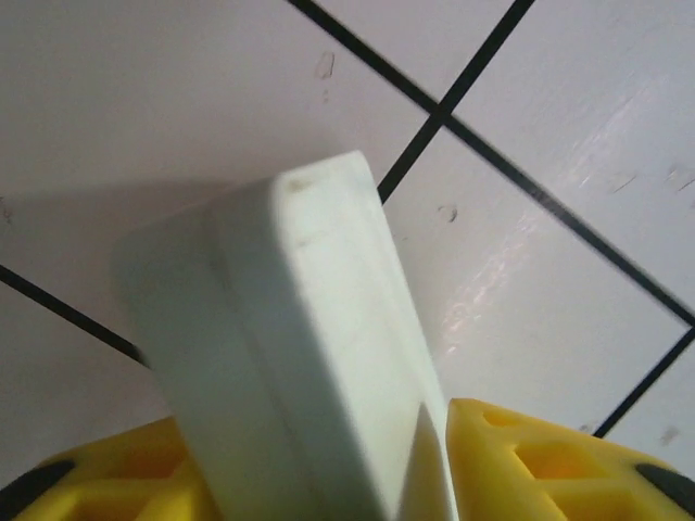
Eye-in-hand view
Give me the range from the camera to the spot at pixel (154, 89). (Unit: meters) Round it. 0.10 meters
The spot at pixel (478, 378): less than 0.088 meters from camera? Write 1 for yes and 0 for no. 0
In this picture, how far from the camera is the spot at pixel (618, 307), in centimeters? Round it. 12 centimeters
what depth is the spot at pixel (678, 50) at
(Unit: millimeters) 108 millimeters
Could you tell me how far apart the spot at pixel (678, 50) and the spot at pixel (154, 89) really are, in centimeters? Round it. 13 centimeters
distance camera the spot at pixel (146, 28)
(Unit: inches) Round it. 4 inches
